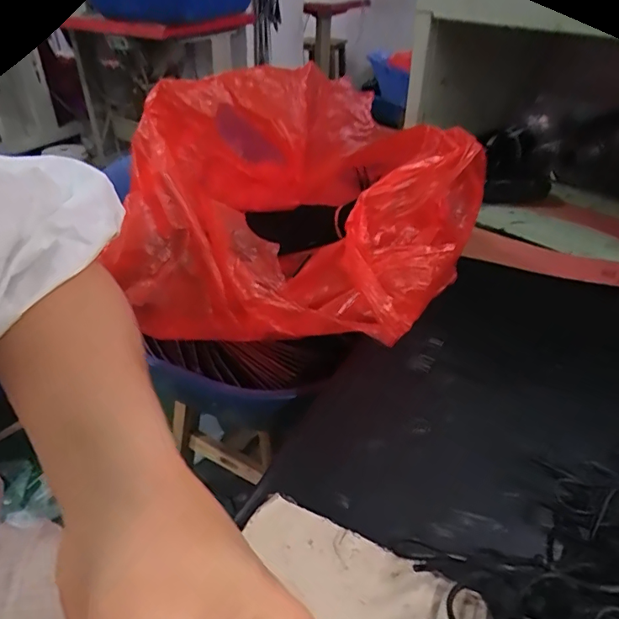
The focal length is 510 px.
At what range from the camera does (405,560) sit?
0.786ft

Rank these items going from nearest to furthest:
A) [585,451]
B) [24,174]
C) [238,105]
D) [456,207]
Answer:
[24,174]
[585,451]
[456,207]
[238,105]

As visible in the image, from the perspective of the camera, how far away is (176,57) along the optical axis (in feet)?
7.544

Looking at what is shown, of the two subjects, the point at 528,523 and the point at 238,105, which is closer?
the point at 528,523

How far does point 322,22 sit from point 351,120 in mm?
2447

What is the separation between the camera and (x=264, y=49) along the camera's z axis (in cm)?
215.7

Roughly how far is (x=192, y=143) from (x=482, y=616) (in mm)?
443

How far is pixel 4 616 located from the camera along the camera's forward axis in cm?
30.5

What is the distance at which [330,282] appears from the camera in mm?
389

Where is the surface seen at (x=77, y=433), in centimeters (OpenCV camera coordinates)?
(-9.3, 5.0, 20.6)

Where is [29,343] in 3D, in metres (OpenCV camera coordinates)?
(-0.142, 0.017, 0.259)

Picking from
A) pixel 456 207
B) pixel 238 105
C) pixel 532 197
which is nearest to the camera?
pixel 456 207

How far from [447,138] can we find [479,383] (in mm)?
178

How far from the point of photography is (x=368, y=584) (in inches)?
9.13

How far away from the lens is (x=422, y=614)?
221 mm

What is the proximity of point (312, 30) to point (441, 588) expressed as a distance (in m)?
2.779

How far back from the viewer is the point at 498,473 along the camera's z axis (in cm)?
31.4

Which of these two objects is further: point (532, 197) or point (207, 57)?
point (207, 57)

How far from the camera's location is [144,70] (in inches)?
86.06

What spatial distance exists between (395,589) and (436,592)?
0.060ft

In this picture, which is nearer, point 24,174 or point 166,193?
point 24,174

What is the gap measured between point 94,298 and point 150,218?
0.181m

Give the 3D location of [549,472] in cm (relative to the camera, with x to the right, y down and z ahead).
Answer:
(14.6, 9.9, 31.0)
